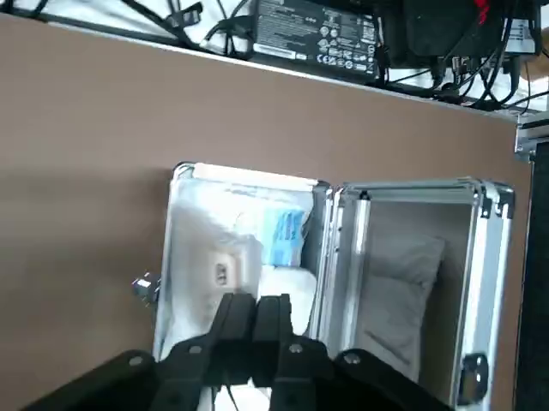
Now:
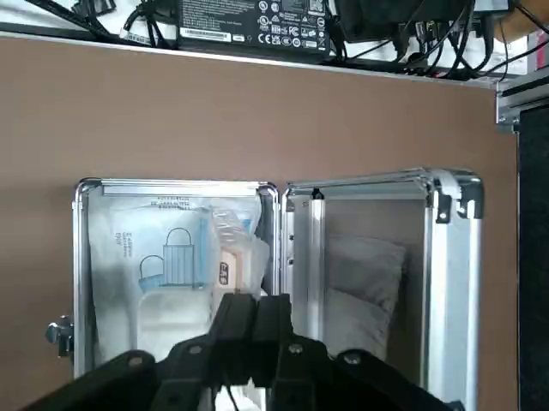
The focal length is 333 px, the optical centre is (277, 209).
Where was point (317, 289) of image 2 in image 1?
[356, 276]
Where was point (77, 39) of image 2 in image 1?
[167, 45]
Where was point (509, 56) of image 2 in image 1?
[531, 93]
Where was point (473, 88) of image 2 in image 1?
[496, 119]
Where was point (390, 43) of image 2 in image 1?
[428, 72]
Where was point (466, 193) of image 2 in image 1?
[502, 199]
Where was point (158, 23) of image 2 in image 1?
[233, 37]
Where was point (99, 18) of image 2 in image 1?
[185, 28]
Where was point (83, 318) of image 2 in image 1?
[166, 279]
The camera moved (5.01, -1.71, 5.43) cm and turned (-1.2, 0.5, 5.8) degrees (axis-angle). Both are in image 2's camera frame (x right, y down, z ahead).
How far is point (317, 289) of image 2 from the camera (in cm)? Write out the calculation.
In image 1: (356, 276)
Lens distortion: small
With the camera's turn undone = (356, 276) rotated by (1.2, -0.5, -5.8) degrees = (359, 261)
Disparity in x = 359 - 317 = 42 px
Pixels from centre = 359 - 277 = 82 px
Depth = (focal length * move right - pixels from centre * move ahead) / disparity = (333 * 5.01 - 82 * 5.43) / 42 = (1668.33 - 445.26) / 42 = 1223.07 / 42 = 29.1 cm
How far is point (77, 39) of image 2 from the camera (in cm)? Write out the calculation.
In image 1: (167, 45)
Lens distortion: small
With the camera's turn undone = (167, 45) rotated by (1.2, -0.5, -5.8) degrees = (146, 48)
Disparity in x = 146 - 77 = 69 px
Pixels from centre = 146 - 277 = -131 px
Depth = (focal length * move right - pixels from centre * move ahead) / disparity = (333 * 5.01 - (-131) * 5.43) / 69 = (1668.33 - (-711.33)) / 69 = 2379.66 / 69 = 34.5 cm
